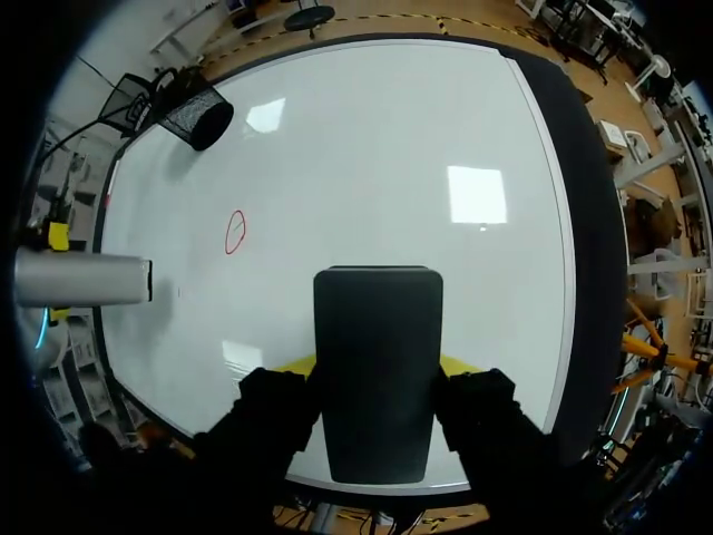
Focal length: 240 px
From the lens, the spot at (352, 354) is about 8.8 cm away.
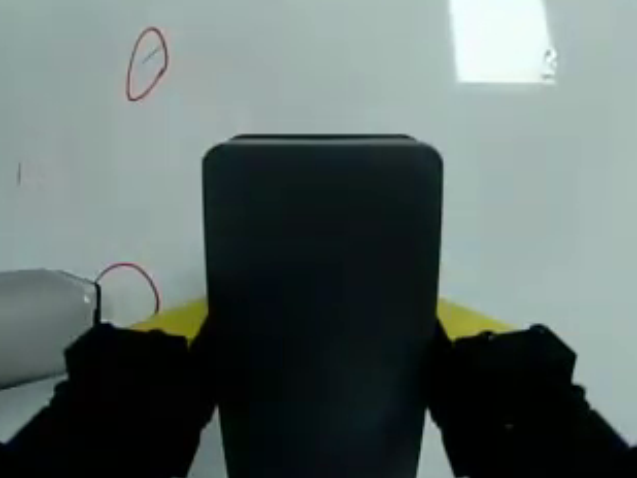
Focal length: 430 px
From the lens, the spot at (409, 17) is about 21.6 cm away.
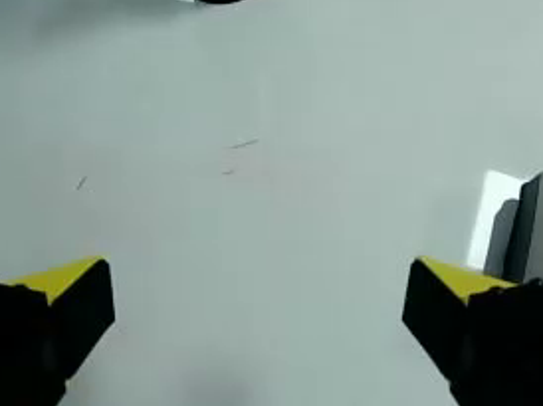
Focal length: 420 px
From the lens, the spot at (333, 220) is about 26.4 cm away.
